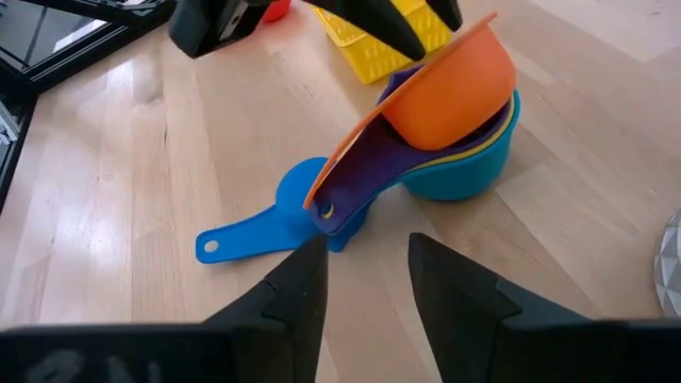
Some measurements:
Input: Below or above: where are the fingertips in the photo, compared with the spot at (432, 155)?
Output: The fingertips appear below the spot at (432, 155) in the photo.
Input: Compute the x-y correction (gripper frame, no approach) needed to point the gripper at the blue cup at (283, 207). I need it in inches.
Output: It's 1.9 inches left and 1.6 inches down.
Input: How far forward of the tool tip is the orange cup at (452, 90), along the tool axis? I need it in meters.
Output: 0.073 meters ahead.
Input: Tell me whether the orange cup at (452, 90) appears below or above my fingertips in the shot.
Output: In the shot, the orange cup at (452, 90) is above the fingertips.
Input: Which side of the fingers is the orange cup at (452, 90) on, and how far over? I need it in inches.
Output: 1.7 inches right, approximately.
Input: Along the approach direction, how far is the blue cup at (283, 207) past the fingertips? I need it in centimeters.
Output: Looks like 12.6 centimeters.
